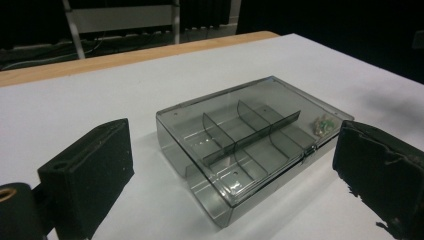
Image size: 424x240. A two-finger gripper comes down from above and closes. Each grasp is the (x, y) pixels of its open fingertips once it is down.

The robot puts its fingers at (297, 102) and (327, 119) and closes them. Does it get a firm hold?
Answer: No

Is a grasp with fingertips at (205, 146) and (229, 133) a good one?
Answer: Yes

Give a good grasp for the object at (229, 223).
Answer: [[236, 138], [265, 150]]

